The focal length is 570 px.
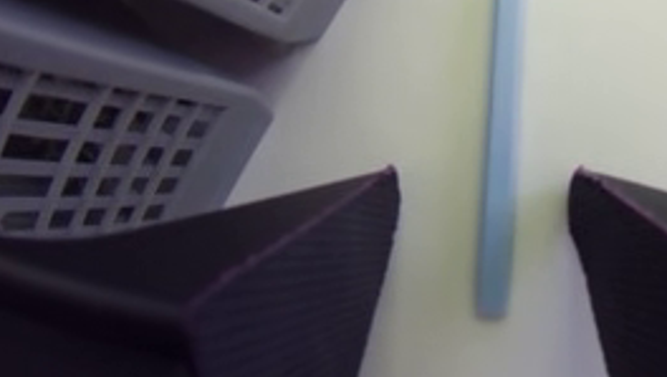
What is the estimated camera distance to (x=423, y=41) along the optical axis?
12.0 centimetres

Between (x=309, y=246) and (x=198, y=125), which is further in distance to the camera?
(x=198, y=125)

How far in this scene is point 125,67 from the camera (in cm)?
8.5

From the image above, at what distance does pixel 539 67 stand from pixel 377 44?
36mm

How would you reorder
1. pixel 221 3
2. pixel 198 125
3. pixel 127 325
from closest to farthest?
pixel 127 325
pixel 221 3
pixel 198 125

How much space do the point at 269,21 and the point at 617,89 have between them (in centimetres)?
7.1

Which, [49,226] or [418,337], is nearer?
[49,226]

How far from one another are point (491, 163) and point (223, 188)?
63 mm

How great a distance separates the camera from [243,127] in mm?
127

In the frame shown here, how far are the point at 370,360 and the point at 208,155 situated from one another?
0.058 m

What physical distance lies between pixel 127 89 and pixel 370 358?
7.8 cm

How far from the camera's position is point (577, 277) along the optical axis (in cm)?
11.1

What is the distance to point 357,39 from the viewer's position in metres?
0.125

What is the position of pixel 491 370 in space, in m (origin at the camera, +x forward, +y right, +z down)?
(0.119, 0.032, 0.041)

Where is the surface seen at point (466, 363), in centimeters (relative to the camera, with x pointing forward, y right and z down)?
(12.1, 2.7, 3.9)

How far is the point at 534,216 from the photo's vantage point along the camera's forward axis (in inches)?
4.45

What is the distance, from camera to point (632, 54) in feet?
0.337

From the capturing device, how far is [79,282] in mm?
51

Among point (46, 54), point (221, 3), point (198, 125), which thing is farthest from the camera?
point (198, 125)

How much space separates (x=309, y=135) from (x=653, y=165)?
7.5 cm

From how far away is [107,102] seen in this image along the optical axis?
0.088 metres

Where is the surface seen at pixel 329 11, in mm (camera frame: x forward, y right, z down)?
(124, -1, -39)

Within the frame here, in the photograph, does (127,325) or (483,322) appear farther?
(483,322)
